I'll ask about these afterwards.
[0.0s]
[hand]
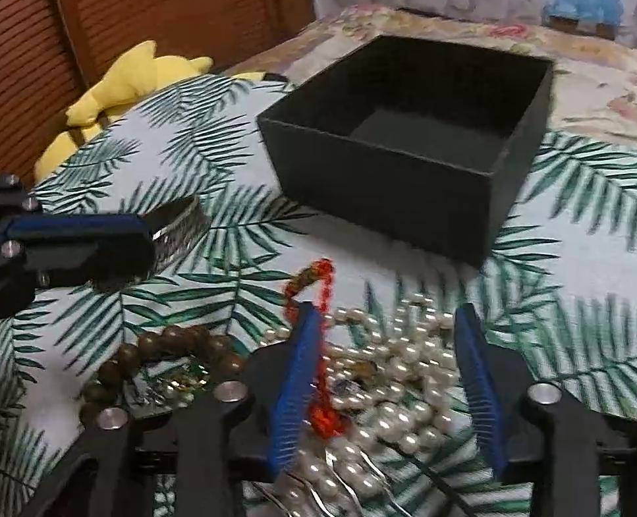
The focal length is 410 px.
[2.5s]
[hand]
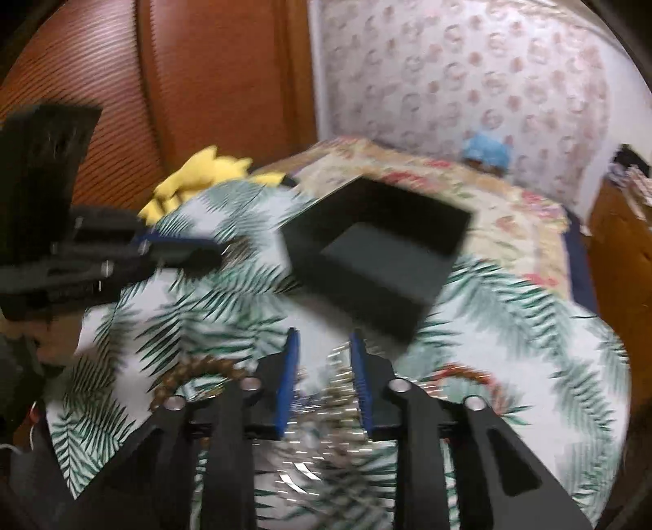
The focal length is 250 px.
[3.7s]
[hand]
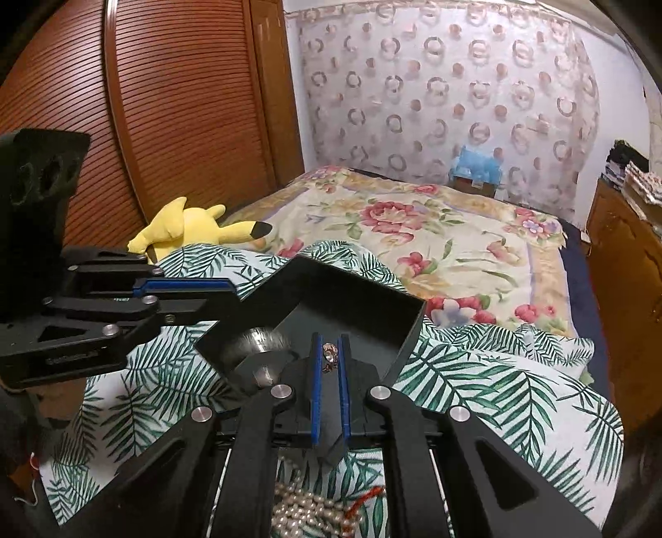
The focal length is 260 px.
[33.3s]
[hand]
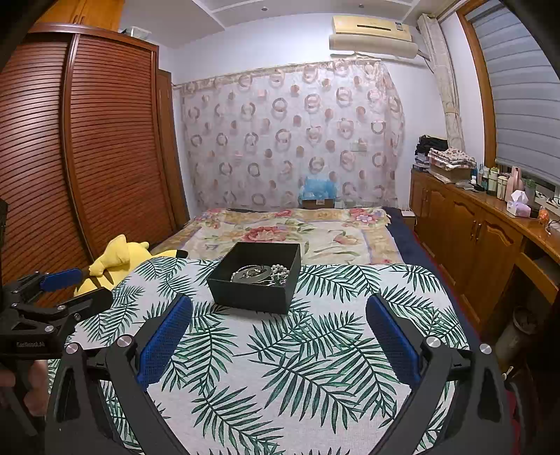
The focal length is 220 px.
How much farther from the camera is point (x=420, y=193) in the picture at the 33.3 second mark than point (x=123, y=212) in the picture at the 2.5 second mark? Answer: 155.2 cm
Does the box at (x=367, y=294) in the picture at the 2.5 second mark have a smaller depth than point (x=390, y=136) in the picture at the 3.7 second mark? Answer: yes
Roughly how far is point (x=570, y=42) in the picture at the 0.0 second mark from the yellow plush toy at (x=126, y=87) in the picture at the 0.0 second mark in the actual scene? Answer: ~119.5 cm
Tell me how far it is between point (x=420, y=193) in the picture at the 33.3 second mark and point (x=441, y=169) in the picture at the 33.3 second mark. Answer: ~43.5 cm
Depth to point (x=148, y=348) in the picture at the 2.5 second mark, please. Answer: ~18.7 cm
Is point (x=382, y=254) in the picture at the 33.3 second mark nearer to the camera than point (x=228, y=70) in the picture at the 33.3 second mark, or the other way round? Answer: point (x=382, y=254) in the picture at the 33.3 second mark
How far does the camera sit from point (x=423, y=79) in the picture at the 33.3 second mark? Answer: ~137.4 cm
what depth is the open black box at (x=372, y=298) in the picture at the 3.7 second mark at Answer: ~20.4 cm
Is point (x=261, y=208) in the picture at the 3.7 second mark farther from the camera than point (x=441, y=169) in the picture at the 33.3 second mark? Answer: no
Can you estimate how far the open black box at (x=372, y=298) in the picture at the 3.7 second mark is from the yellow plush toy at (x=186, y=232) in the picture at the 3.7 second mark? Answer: ~62.6 cm
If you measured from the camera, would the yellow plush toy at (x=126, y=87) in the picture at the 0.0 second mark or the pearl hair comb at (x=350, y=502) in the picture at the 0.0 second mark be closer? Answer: the pearl hair comb
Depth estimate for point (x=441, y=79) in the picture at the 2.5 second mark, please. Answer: ~124.9 cm
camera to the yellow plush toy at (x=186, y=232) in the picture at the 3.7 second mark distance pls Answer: ~62.8 cm
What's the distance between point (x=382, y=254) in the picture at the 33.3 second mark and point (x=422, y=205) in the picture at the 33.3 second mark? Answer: ~119.2 cm
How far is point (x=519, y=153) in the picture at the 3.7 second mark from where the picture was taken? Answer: ~121.9 cm
